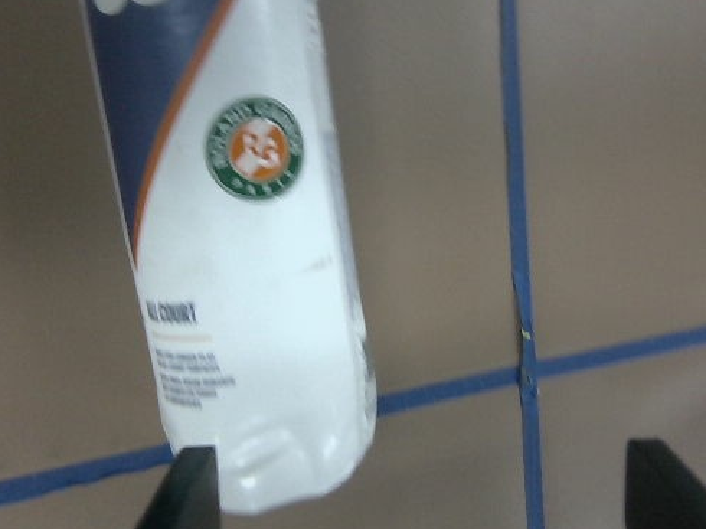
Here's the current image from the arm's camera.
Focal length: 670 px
Query: To get my fingers lined up with the bucket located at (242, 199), which way and how far do I move sideways?
A. left 48 millimetres
B. right 48 millimetres
Result: A. left 48 millimetres
Query: Does the TCP fall short of the bucket after 22 millimetres along its heading?
A. No
B. Yes
Result: B. Yes
Query: Give the up/down error between the gripper's forward axis and the bucket, measured in the wrist camera view.
A. down 59 millimetres
B. up 59 millimetres
Result: B. up 59 millimetres
